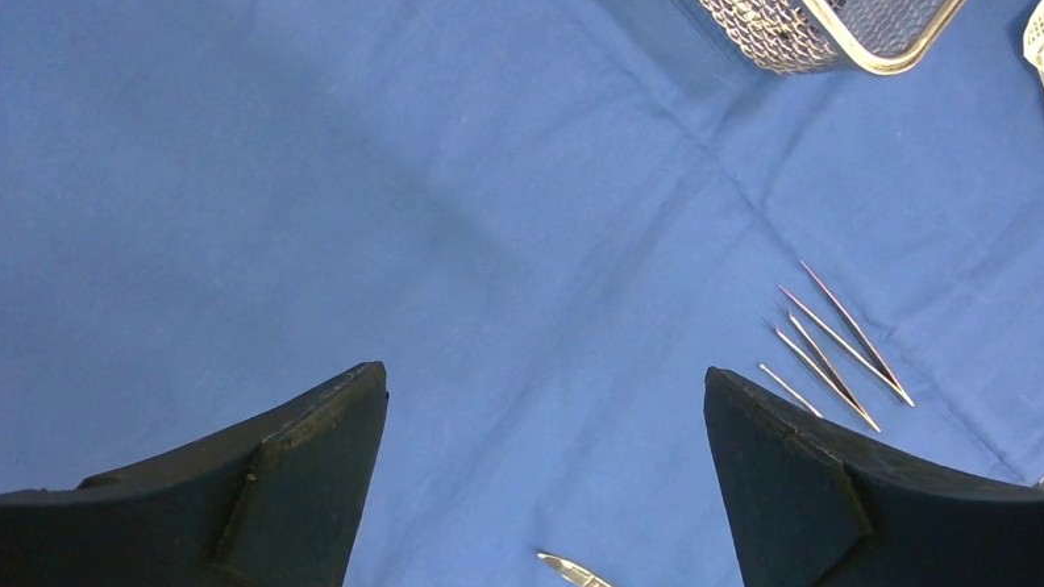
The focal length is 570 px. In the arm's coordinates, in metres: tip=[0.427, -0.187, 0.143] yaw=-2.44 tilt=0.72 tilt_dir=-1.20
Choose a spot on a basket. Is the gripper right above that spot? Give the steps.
Basket: pixel (806, 30)
Spot straight below the gripper: (475, 297)
Offset right in the image ≈ 0.121 m
Offset up in the image ≈ 0.110 m
Image right, in the arm's axes = (cos(yaw), sin(yaw)) = (cos(-2.44), sin(-2.44)) = (-0.764, -0.645)
Image up, in the arm's axes = (-sin(yaw), cos(yaw)) = (0.645, -0.764)
Move = offset right * image right + offset up * image up = 0.121 * (-0.764, -0.645) + 0.110 * (0.645, -0.764) = (-0.021, -0.162) m
Goal = tip + move = (0.427, -0.187) + (-0.021, -0.162) = (0.406, -0.349) m
Length of the move = sqrt((-0.021)^2 + (-0.162)^2) = 0.163 m
Lined up (within 0.02 m)? 0.163 >= 0.02, so no
